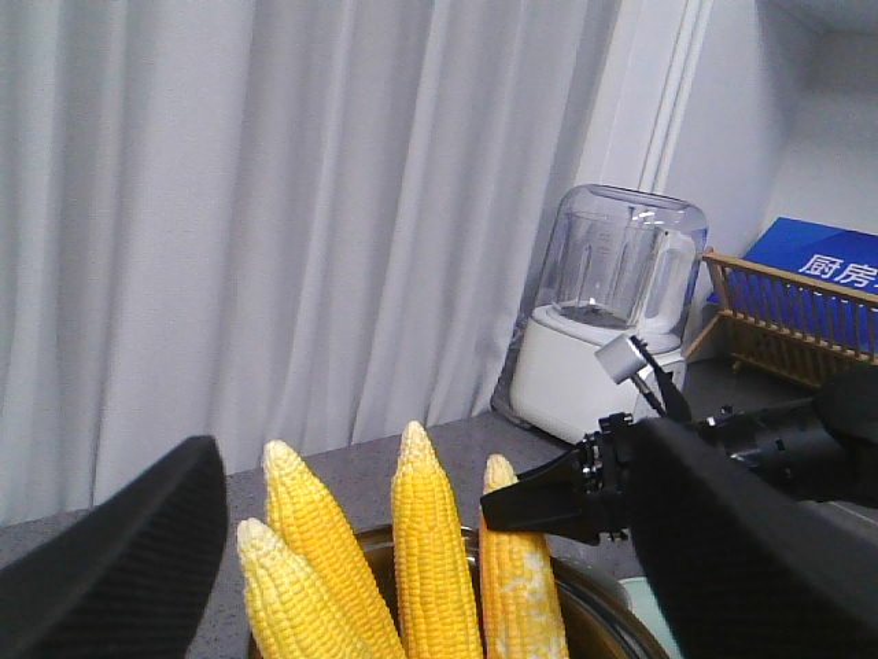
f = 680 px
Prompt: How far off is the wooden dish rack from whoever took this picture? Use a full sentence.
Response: The distance from the camera to the wooden dish rack is 1281mm.

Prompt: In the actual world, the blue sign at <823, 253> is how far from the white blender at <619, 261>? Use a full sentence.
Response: The blue sign at <823, 253> and the white blender at <619, 261> sit about 673mm from each other.

